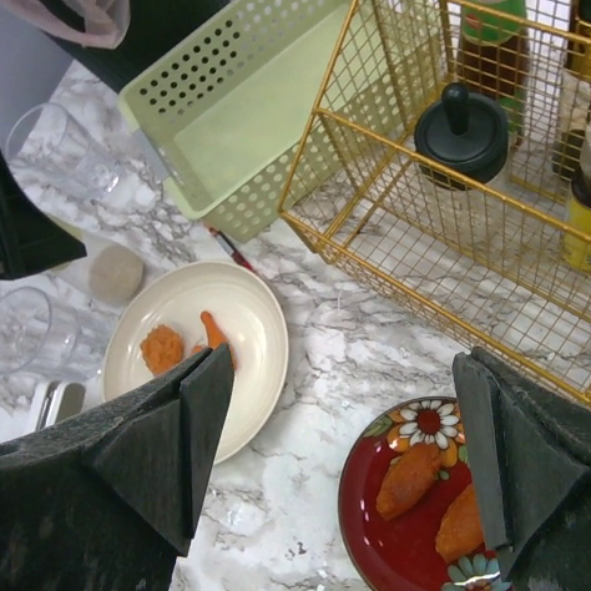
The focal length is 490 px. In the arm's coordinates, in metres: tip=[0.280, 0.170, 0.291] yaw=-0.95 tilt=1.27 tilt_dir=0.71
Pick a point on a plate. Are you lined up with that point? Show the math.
Plate: at (394, 556)
Where the gripper would land if lowered straight down: (447, 441)
Gap right in the image ≈ -0.045 m
Gap up in the image ≈ -0.083 m
Image right, in the arm's axes = (cos(yaw), sin(yaw)) = (cos(-0.95), sin(-0.95)) = (0.582, -0.813)
Image up, in the arm's axes = (-sin(yaw), cos(yaw)) = (0.813, 0.582)
Move = gap right × image right + gap up × image up = -0.045 × (0.582, -0.813) + (-0.083) × (0.813, 0.582) = (-0.094, -0.012) m
New position = tip + move = (0.280, 0.170) + (-0.094, -0.012) = (0.186, 0.158) m
Distance to move = √((-0.094)² + (-0.012)²) = 0.095 m
Lined up (within 0.02 m)? 0.095 ≥ 0.02, so no
